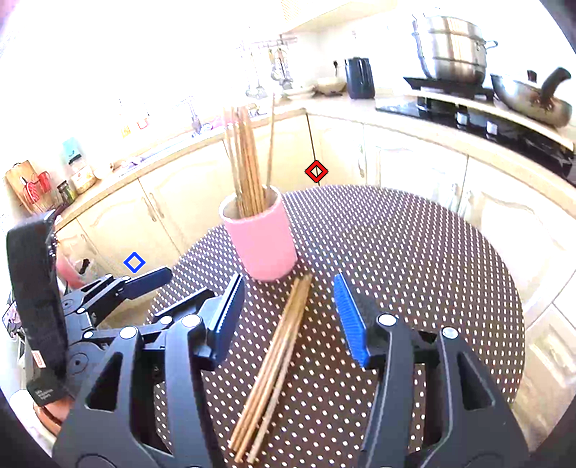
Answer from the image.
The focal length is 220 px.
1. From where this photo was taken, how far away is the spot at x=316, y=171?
It's roughly 121.9 cm from the lens.
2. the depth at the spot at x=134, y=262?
It's roughly 96.7 cm from the lens.
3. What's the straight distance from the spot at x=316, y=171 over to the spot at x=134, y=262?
I'd say 113.7 cm.
